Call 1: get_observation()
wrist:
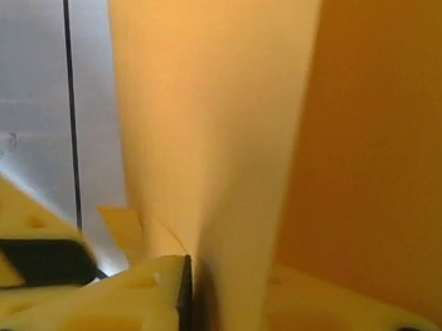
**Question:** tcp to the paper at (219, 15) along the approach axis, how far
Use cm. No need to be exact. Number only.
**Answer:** 1

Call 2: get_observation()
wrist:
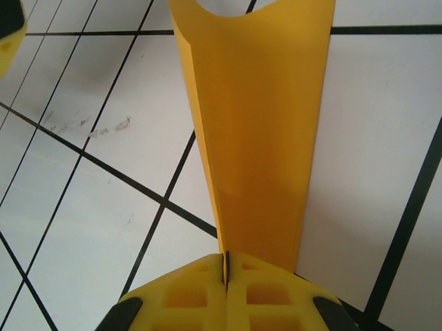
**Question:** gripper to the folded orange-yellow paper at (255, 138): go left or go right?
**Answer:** right

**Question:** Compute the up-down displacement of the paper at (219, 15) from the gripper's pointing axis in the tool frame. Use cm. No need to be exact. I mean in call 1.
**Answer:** 5 up

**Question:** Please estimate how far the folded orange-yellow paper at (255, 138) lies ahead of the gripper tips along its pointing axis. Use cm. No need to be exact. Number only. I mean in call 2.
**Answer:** 4

